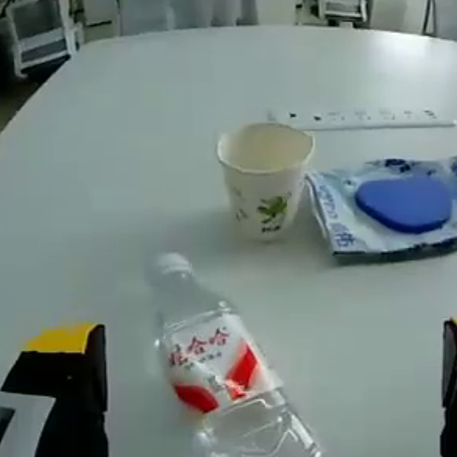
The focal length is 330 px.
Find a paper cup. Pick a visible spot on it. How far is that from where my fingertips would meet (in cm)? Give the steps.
Where the fingertips would meet: pixel (268, 308), depth ≈ 12.4 cm
Paper cup: pixel (265, 180), depth ≈ 22.2 cm
Ahead = object depth - fingertip depth = 22.2 - 12.4 = 9.8 cm
Right of the fingertips ≈ -0.3 cm
Down from the fingertips ≈ -5.1 cm
Distance = √(ahead² + right² + down²) = √(9.8² + (-0.3)² + (-5.1)²) = 11.1 cm
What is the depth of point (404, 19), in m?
3.042
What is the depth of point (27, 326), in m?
0.183
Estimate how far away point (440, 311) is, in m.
0.219
